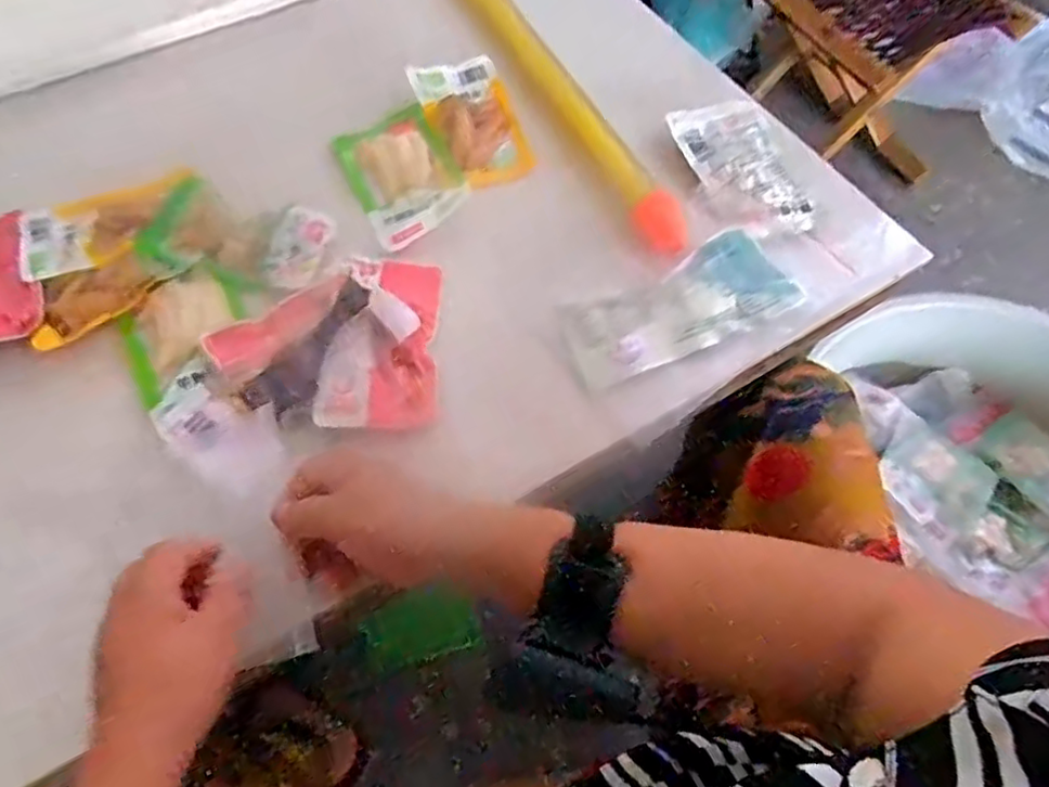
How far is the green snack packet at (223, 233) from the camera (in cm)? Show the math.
Endpoints: (152, 217), (322, 269)
Actual span ≈ 13.3 cm
Span in pixels = √((322 - 152)² + (269 - 217)²) = 178 px
Focal length ≈ 670 px
Depth = focal length × actual span / span in pixels = 670 × 13.3 / 178 = 50.1 cm
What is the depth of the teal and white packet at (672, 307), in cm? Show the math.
Endpoints: (571, 357), (774, 263)
Actual span ≈ 15.5 cm
Span in pixels = √((774 - 571)² + (357 - 263)²) = 224 px
Depth = focal length × actual span / span in pixels = 670 × 15.5 / 224 = 46.4 cm
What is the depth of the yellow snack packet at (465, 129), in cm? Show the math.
Endpoints: (447, 65), (500, 184)
Actual span ≈ 10.7 cm
Span in pixels = √((500 - 447)² + (184 - 65)²) = 130 px
Depth = focal length × actual span / span in pixels = 670 × 10.7 / 130 = 55.1 cm
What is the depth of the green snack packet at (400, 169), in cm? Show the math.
Endpoints: (374, 124), (432, 230)
Actual span ≈ 9.6 cm
Span in pixels = √((432 - 374)² + (230 - 124)²) = 121 px
Depth = focal length × actual span / span in pixels = 670 × 9.6 / 121 = 53.2 cm
